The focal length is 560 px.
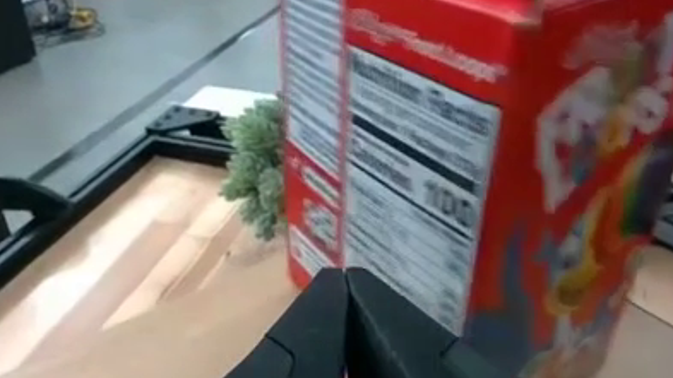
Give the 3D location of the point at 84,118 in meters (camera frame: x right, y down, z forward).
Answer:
(-1.239, -0.346, 2.651)

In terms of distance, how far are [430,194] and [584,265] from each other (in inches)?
1.85

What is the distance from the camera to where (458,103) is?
0.10 meters

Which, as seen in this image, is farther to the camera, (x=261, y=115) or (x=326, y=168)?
(x=261, y=115)

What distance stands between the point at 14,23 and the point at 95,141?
4.256 ft

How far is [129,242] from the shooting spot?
1.504 feet

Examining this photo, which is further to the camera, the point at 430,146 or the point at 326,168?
the point at 326,168

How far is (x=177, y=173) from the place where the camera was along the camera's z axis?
554 millimetres

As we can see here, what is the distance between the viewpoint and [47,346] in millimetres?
362

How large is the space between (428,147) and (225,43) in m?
3.63

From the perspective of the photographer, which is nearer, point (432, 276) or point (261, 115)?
point (432, 276)

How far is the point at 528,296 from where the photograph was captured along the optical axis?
0.421 ft

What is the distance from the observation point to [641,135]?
4.75 inches

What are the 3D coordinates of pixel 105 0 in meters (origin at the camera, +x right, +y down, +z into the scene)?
(-1.835, -1.494, 4.291)

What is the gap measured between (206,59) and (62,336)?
3.13m

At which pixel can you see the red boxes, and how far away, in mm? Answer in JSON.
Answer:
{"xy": [483, 125], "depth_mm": 101}

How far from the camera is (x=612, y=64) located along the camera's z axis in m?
0.10

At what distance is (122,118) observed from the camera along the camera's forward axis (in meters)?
2.65
